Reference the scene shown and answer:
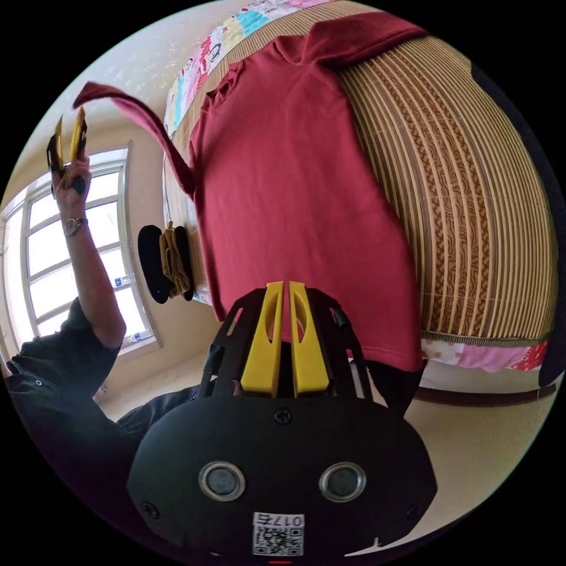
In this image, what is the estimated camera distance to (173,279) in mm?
708

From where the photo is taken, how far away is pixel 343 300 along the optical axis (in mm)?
277

